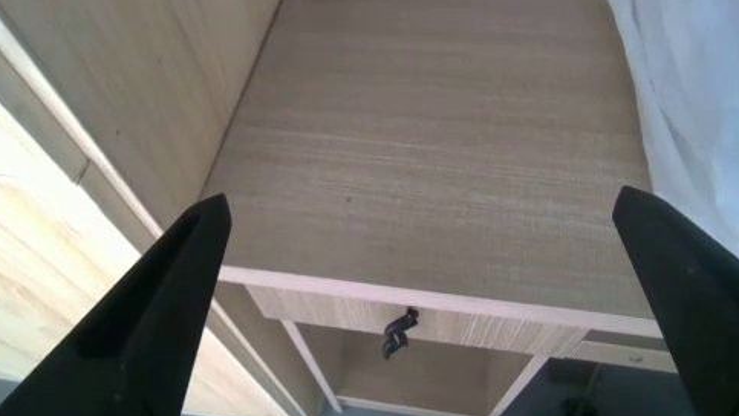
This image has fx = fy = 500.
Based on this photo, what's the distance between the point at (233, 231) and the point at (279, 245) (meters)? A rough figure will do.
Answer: Approximately 0.04 meters
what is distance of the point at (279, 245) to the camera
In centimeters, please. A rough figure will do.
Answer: Approximately 36 centimeters
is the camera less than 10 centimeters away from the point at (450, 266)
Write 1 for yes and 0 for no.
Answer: 0
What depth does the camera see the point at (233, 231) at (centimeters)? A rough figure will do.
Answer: Approximately 37 centimeters
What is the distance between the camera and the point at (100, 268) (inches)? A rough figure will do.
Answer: Approximately 14 inches
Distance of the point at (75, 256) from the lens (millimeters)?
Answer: Approximately 345 millimeters
